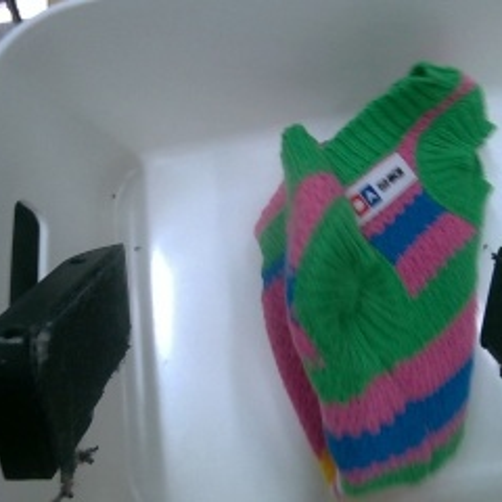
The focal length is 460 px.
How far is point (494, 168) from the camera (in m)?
0.225
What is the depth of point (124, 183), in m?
0.239
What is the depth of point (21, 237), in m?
0.170
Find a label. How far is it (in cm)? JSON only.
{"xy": [390, 178], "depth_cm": 19.9}
